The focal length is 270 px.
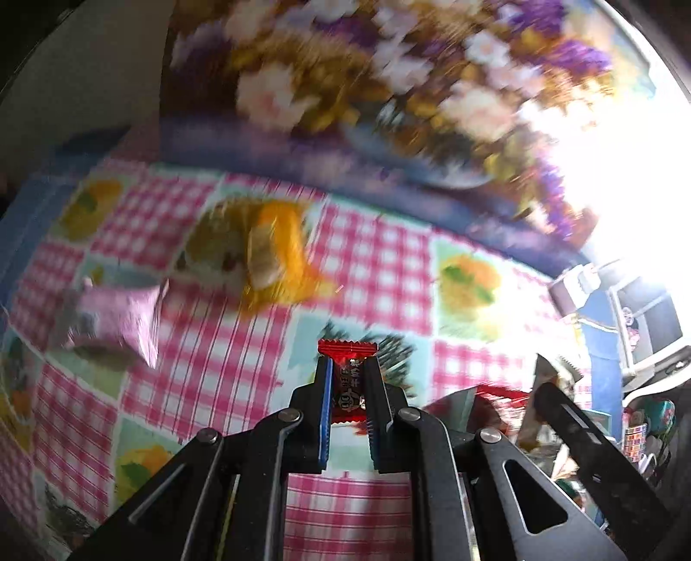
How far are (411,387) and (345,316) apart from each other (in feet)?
0.262

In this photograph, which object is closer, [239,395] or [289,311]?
[239,395]

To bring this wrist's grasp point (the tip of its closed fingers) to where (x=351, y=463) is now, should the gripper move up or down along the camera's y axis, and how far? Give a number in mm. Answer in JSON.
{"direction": "down", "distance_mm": 86}

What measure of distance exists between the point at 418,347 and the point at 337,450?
108mm

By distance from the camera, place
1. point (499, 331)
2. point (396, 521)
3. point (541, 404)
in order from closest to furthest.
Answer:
point (541, 404)
point (396, 521)
point (499, 331)

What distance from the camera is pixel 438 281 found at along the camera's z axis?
10.03 inches

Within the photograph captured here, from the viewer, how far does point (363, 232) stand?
0.261 meters

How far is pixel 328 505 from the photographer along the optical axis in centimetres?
14.6

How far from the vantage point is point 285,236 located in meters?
0.179

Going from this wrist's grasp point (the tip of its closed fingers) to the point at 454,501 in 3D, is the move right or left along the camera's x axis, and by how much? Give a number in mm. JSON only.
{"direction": "right", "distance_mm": 24}

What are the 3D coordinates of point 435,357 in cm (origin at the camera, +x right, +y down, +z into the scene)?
(7.9, 5.3, 21.7)

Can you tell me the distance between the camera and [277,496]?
1.81 inches

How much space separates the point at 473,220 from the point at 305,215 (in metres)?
0.191

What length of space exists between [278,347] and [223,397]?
5.7cm

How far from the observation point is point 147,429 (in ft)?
0.454

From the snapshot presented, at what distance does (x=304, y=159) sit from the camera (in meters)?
0.248

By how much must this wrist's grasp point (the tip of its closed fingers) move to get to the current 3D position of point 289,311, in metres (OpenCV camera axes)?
(-0.044, -0.023, 0.076)

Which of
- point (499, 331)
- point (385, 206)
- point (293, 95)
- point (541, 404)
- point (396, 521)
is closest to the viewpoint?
point (541, 404)

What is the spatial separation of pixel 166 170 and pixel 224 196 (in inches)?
4.33

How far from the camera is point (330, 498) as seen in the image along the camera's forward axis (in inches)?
5.87

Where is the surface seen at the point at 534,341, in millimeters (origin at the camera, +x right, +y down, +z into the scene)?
(223, 53, 251)

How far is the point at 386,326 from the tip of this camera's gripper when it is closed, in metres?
0.097

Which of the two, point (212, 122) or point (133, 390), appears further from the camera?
point (212, 122)

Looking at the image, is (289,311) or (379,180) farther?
(379,180)

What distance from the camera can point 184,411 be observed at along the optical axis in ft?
0.506

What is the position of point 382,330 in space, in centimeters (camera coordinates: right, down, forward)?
(3.1, 2.8, 21.8)

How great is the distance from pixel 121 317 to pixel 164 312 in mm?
44
